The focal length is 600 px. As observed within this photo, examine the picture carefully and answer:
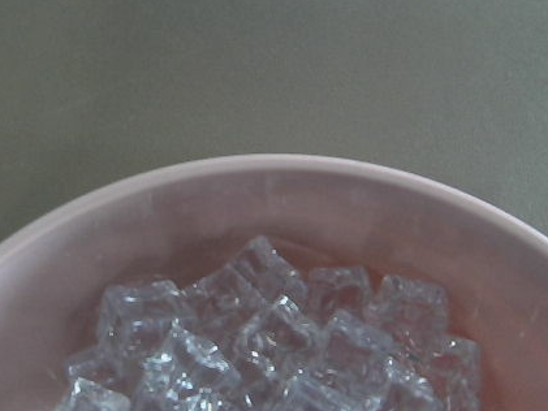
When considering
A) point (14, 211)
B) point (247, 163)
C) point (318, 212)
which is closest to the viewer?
point (247, 163)

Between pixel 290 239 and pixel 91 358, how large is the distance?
72 millimetres

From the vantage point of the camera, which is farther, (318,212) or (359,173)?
(318,212)

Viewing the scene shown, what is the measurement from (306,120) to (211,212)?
0.297 ft

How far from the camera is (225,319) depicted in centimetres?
18.5

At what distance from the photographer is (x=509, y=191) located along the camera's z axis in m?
0.236

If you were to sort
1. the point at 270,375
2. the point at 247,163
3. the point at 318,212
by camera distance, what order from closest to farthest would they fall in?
1. the point at 247,163
2. the point at 318,212
3. the point at 270,375

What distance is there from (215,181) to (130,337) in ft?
0.239

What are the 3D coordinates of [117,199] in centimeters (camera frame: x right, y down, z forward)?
(-3.4, -0.1, 13.0)

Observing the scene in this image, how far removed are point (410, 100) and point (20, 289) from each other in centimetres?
16.0

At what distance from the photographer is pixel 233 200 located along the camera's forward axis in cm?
15.0

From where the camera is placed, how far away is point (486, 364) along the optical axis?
19.1 centimetres

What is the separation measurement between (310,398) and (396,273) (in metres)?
0.045

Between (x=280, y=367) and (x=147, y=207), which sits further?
(x=280, y=367)

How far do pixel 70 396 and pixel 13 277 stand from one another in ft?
0.184

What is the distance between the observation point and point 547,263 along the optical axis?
137 millimetres

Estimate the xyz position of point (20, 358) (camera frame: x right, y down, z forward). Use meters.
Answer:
(-0.073, 0.044, 0.168)

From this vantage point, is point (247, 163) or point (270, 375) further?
point (270, 375)

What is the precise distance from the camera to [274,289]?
18.7 centimetres

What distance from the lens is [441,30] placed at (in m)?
0.239

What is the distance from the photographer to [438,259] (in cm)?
16.5

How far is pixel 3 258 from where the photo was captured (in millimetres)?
128

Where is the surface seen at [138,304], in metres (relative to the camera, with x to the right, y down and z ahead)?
(-0.042, 0.031, 0.185)
